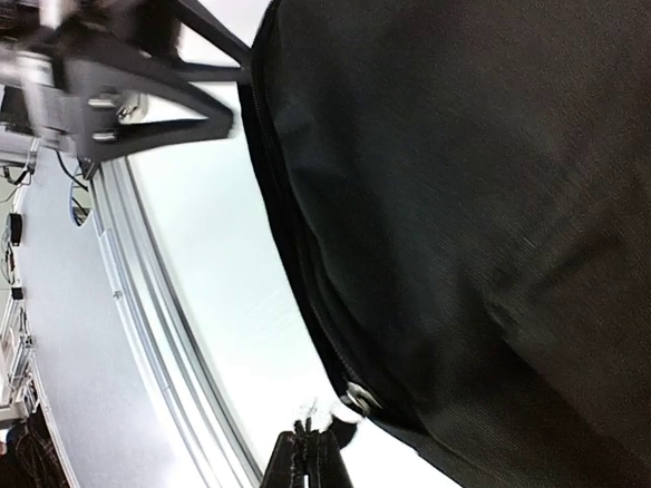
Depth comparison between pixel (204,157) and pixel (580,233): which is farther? Pixel (204,157)
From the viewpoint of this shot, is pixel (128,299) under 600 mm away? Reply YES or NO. YES
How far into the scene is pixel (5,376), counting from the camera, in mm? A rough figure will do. 703 mm
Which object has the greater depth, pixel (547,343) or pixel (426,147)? Pixel (426,147)
